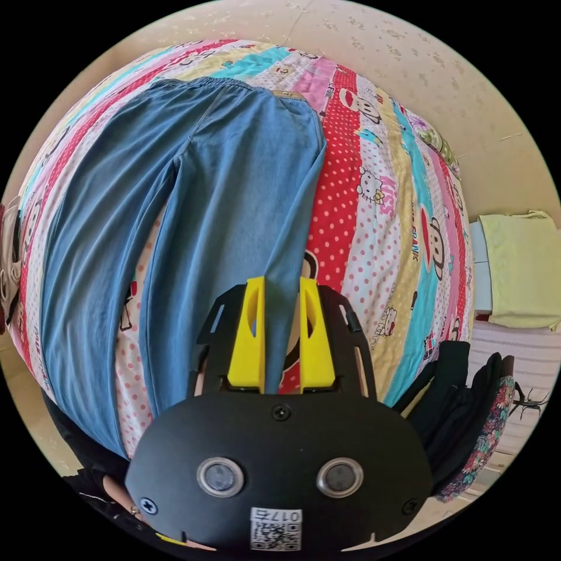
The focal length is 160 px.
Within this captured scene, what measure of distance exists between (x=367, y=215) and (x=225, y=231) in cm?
26.4

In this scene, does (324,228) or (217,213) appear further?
(324,228)

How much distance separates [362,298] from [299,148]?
0.30 metres

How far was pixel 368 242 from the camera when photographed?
0.904 ft

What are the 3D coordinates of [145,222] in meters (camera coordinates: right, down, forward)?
(-0.191, -0.090, 0.172)

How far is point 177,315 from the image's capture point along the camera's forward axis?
7.38 inches

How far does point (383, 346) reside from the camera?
0.30 metres

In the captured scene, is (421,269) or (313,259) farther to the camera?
(421,269)

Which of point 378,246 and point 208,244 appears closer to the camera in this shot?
point 208,244

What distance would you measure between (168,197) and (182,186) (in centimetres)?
3.4

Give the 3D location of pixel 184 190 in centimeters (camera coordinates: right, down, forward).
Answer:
(-13.4, -13.3, 18.0)

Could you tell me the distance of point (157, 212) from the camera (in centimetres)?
18.2

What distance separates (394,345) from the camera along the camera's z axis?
12.30 inches

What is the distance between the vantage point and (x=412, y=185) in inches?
13.88

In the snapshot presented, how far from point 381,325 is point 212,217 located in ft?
1.15

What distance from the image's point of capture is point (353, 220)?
10.60 inches

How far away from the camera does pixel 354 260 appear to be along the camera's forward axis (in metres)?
0.27

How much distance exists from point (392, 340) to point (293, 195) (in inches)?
14.30

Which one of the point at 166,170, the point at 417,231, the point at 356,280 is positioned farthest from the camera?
the point at 417,231

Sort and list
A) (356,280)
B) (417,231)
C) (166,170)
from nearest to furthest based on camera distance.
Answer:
(166,170)
(356,280)
(417,231)

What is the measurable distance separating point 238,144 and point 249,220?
0.464 ft

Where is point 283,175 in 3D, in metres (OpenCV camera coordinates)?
(0.004, -0.181, 0.231)

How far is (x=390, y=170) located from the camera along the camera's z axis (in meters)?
0.31
